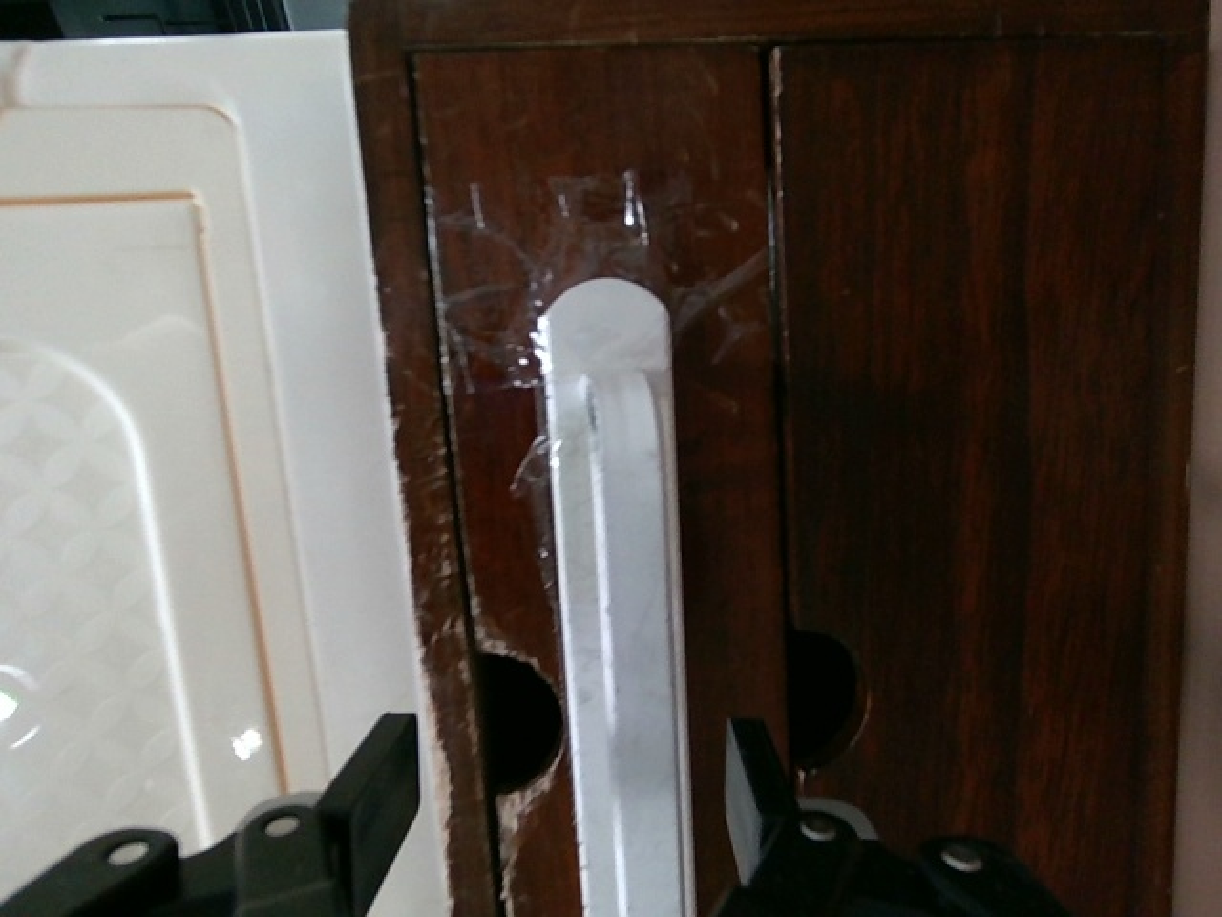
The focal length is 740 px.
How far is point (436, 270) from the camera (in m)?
0.167
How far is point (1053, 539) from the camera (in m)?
0.197
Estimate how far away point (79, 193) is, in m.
0.166
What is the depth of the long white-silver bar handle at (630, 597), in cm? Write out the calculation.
True size ~ 2.8 cm
Opposite edges: (559, 601), (680, 595)
Size in the image = sqrt((680 - 559)**2 + (601 - 595)**2) = 121 px
Depth = focal length * true size / size in the image = 740 * 2.8 / 121 = 17.1 cm
